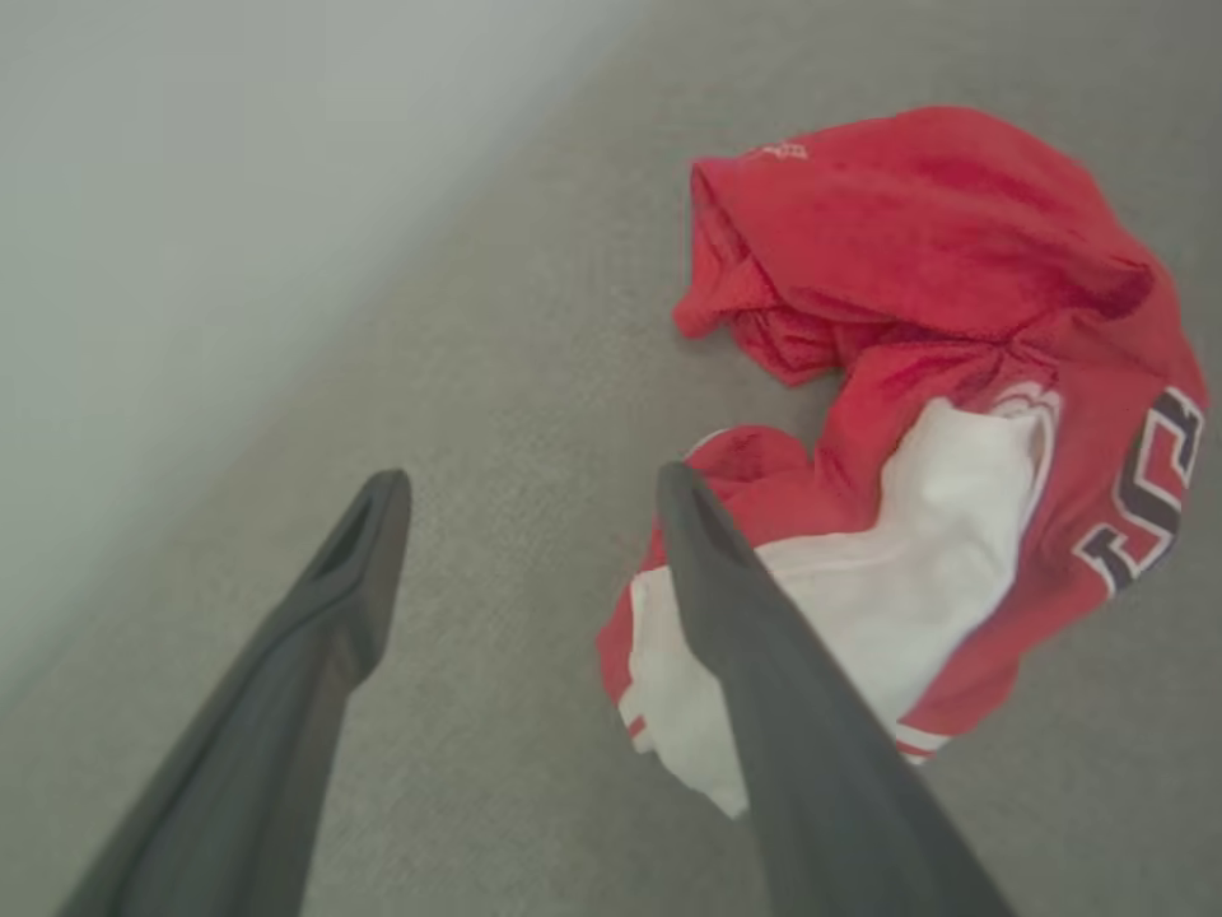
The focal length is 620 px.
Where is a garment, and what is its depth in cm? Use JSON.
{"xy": [918, 259], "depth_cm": 20.1}
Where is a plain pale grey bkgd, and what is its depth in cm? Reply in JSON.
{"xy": [1161, 791], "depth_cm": 18.2}
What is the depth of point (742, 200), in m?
0.245
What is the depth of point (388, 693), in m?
0.254
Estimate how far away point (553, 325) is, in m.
0.313
